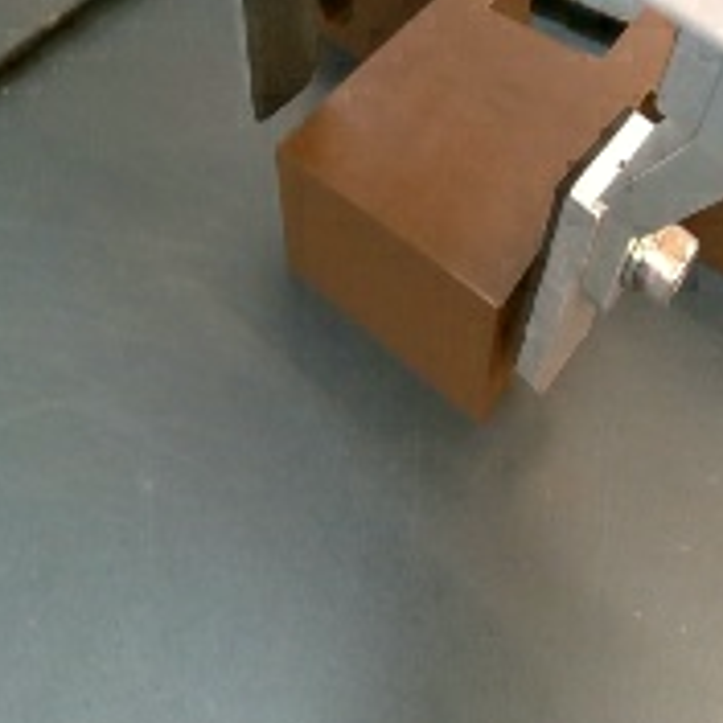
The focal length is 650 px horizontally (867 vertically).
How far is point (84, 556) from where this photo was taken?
131 millimetres

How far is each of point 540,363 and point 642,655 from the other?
45 mm

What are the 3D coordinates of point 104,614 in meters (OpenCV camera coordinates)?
(-0.050, 0.037, 0.125)

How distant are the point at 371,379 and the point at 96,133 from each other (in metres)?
0.113

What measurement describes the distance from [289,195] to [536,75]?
0.214 feet

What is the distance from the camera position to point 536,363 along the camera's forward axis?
126 mm

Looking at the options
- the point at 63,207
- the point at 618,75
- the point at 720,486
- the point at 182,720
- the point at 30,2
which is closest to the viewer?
the point at 182,720

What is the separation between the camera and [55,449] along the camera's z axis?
143 mm

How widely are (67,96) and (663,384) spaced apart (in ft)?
0.624

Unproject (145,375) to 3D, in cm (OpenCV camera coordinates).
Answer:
(-5.1, 0.2, 15.3)

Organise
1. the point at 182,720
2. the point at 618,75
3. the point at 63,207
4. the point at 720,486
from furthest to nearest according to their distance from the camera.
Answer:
the point at 63,207
the point at 618,75
the point at 720,486
the point at 182,720

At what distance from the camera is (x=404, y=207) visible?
135 millimetres

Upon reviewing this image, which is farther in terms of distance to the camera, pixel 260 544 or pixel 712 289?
pixel 712 289

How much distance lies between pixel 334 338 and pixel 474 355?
3.8 cm

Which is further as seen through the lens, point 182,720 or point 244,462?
point 244,462

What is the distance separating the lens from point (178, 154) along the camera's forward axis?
0.634 feet

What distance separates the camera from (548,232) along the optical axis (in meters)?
0.118

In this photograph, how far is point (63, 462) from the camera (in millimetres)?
142

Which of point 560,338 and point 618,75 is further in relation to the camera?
point 618,75

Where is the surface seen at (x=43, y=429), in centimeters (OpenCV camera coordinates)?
(-7.3, 1.2, 14.6)

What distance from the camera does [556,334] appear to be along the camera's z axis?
0.124 m

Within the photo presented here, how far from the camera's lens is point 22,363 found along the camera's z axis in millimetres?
155
